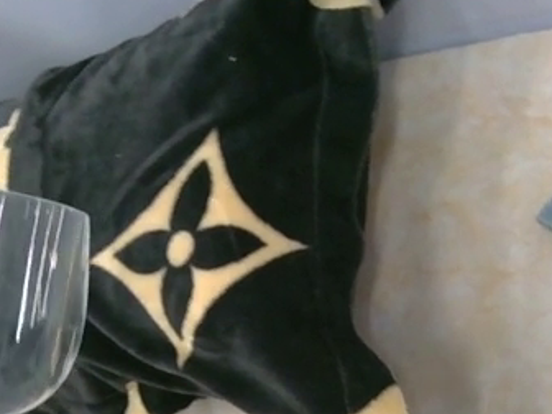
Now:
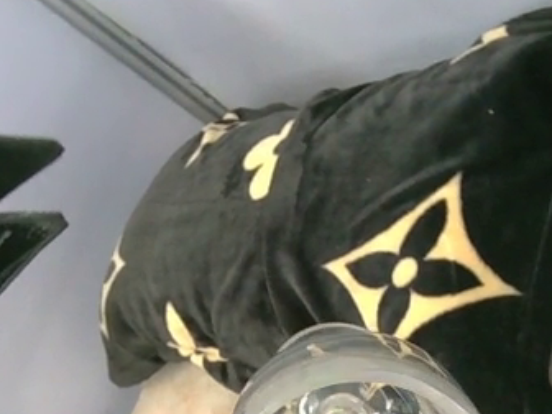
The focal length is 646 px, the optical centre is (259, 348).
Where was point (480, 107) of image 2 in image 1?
[221, 55]
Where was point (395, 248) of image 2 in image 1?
[164, 225]
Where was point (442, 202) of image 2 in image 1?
[203, 164]
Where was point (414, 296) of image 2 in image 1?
[197, 272]
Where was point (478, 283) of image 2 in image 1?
[261, 244]
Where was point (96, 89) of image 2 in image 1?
out of view
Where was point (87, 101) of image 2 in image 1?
out of view
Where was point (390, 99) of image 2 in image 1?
[123, 65]
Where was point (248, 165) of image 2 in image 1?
out of view
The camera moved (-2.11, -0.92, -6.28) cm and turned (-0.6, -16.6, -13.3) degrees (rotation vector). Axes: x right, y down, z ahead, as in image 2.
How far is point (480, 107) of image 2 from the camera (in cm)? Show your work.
In image 1: (221, 55)
Lens distortion: small
Without the rotation = (221, 55) rotated by (0.6, 16.6, 13.3) degrees = (483, 56)
Parallax in y = 56 − 107 = -51 px
Pixels from centre = 56 − 348 = -292 px
Depth = (focal length × move down − pixels from centre × move ahead) / parallax = (646 × (-0.92) − (-292) × (-6.28)) / (-51) = (-594.32 − 1833.76) / (-51) = -2428.08 / (-51) = 47.6 cm
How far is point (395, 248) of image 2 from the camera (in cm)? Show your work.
In image 1: (164, 225)
Lens distortion: small
Without the rotation = (164, 225) rotated by (0.6, 16.6, 13.3) degrees = (383, 220)
Parallax in y = 220 − 248 = -28 px
Pixels from centre = 220 − 348 = -128 px
Depth = (focal length × move down − pixels from centre × move ahead) / parallax = (646 × (-0.92) − (-128) × (-6.28)) / (-28) = (-594.32 − 803.84) / (-28) = -1398.16 / (-28) = 49.9 cm
